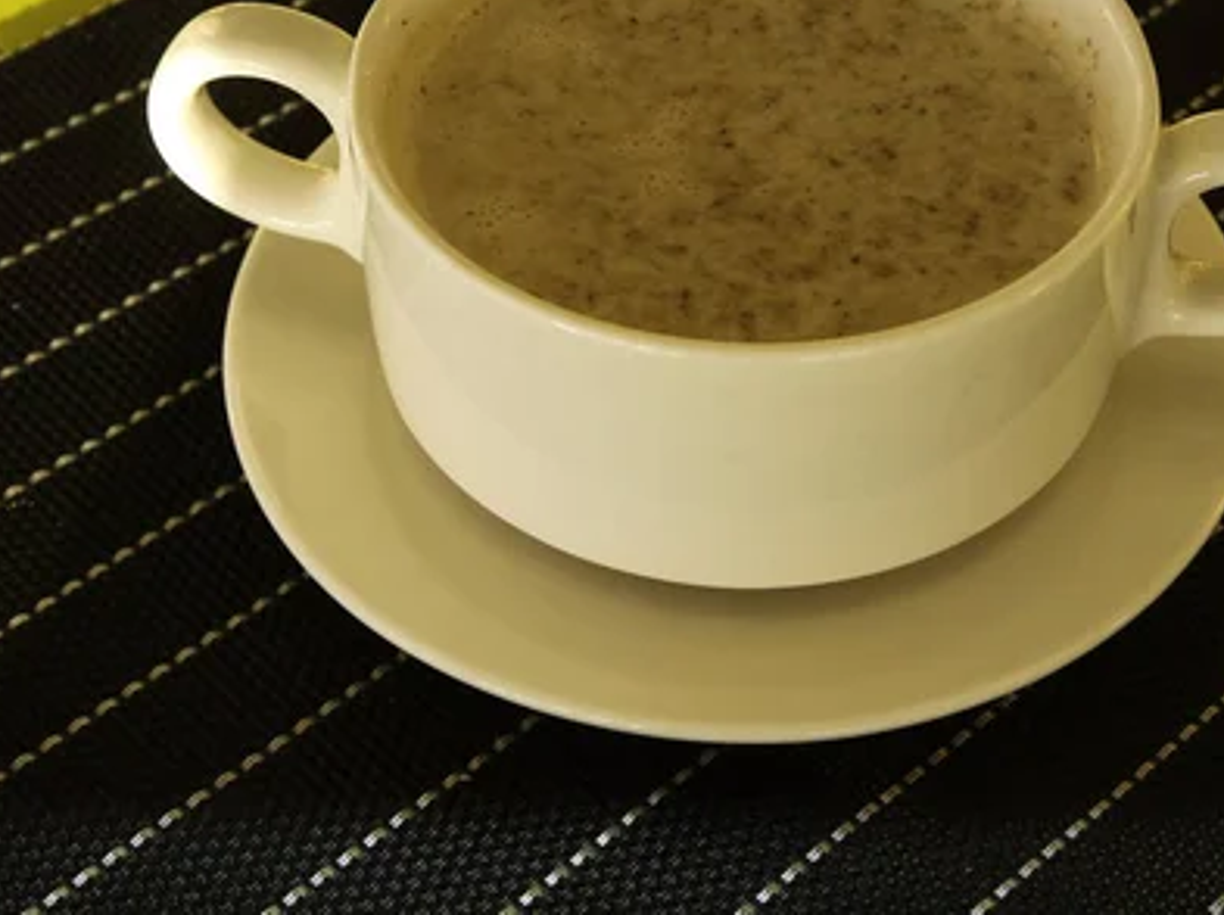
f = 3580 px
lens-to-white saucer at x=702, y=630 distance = 49.2 centimeters
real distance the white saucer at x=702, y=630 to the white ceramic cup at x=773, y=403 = 4.8 centimeters
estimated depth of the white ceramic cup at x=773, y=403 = 45.9 centimeters
